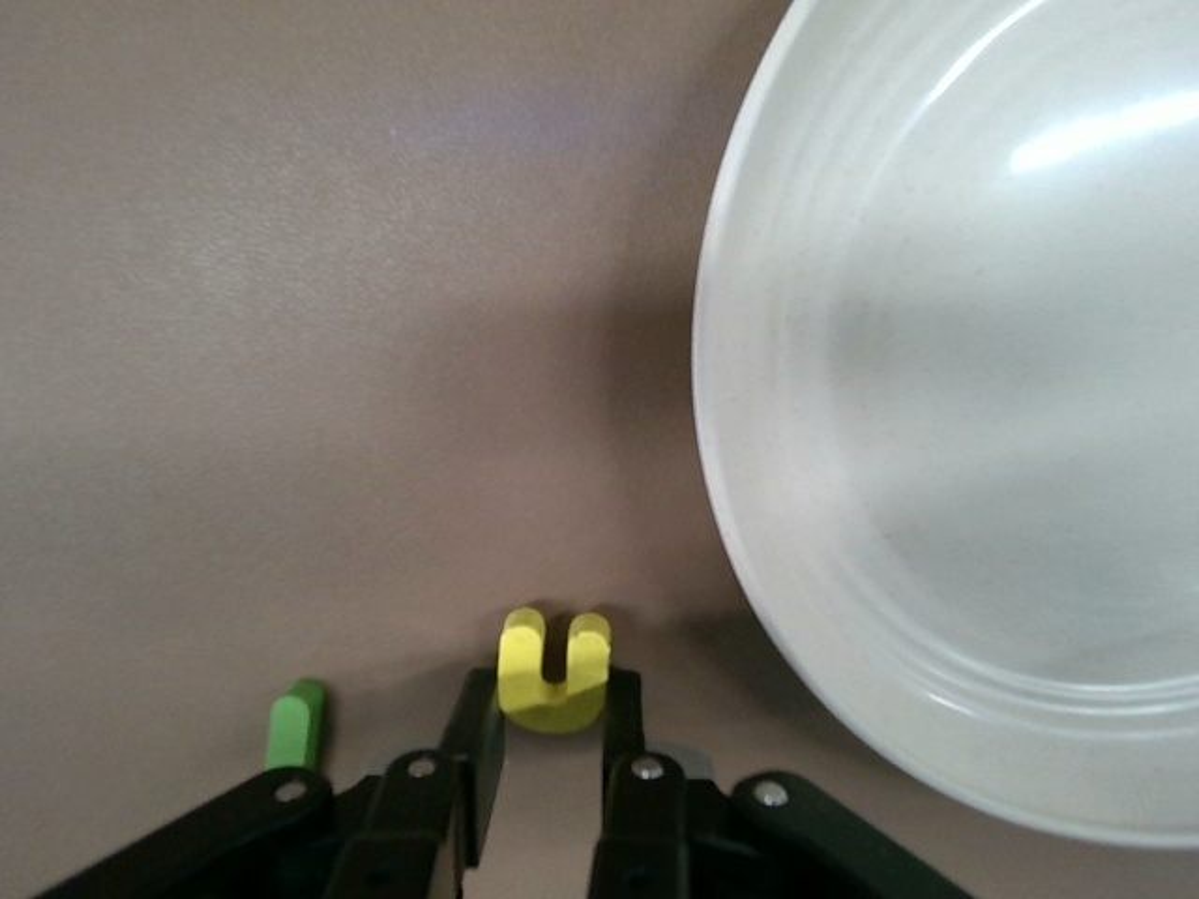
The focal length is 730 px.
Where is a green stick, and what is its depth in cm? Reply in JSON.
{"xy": [298, 722], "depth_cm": 15.9}
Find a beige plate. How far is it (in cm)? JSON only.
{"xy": [975, 433], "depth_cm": 14.5}
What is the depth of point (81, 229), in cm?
14.3
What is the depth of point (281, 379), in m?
0.149
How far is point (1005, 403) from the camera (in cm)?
14.4
